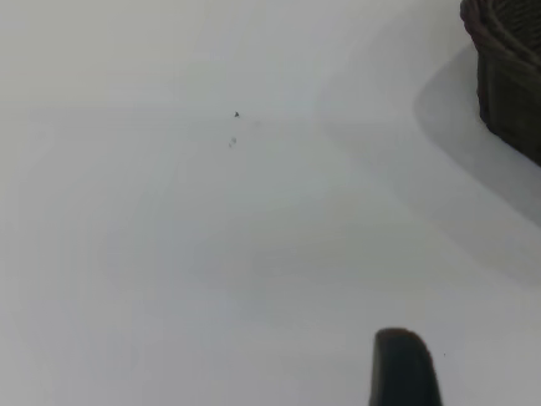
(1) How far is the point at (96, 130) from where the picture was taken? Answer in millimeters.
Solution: 509 mm
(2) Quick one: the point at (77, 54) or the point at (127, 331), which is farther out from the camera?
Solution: The point at (77, 54)
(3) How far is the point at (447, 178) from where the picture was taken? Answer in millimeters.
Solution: 481 mm
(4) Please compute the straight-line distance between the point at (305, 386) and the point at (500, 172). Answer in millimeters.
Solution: 184 mm
